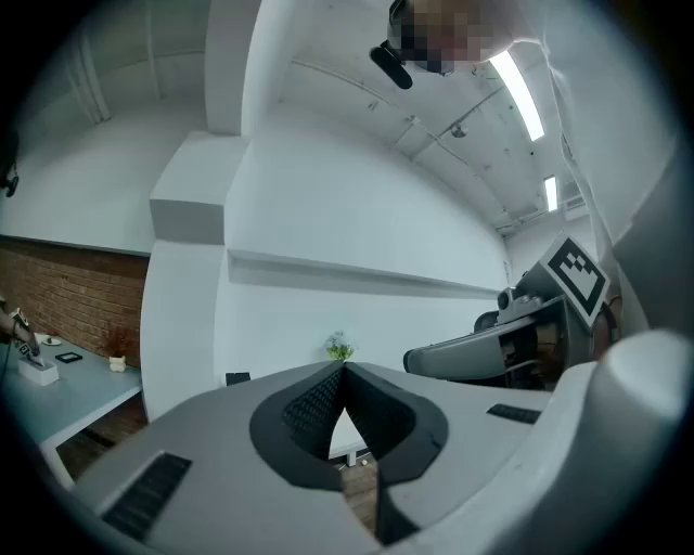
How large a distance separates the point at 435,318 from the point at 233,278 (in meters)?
1.706

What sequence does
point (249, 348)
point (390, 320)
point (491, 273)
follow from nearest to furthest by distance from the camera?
point (249, 348) → point (390, 320) → point (491, 273)

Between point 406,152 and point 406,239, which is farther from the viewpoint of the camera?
point 406,152

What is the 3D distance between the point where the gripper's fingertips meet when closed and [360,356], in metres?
1.065

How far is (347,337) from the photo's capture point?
90.0cm

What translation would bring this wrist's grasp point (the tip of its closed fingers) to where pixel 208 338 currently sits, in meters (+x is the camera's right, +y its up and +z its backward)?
(-0.603, -0.210, -0.450)

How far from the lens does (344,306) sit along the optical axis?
3.517 feet

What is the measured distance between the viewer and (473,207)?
8.072 feet

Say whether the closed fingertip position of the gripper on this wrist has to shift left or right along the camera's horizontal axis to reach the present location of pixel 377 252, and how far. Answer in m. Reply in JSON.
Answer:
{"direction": "right", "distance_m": 0.206}

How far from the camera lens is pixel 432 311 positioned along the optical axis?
148.2 cm

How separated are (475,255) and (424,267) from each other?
135.4 cm

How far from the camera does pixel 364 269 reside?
106.3cm

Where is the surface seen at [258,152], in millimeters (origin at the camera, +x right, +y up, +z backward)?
(-576, 825, -839)

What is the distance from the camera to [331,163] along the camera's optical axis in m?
1.101

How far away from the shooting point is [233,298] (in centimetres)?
78.2

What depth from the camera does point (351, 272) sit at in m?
1.142

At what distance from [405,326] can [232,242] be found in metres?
1.327

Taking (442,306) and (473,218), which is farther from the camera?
(473,218)

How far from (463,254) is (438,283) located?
675 millimetres

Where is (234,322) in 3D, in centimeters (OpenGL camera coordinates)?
(-59.8, -23.9, -76.2)

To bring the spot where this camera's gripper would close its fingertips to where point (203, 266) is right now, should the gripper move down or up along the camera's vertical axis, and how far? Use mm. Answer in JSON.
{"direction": "up", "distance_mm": 107}

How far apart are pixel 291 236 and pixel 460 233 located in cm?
208.5

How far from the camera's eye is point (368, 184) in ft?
4.021

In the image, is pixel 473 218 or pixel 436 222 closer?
pixel 436 222

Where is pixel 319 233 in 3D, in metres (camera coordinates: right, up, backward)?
(-0.158, 0.258, -0.925)

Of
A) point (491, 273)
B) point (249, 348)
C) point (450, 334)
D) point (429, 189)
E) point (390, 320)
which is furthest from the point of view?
point (491, 273)

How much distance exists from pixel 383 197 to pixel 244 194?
1031mm
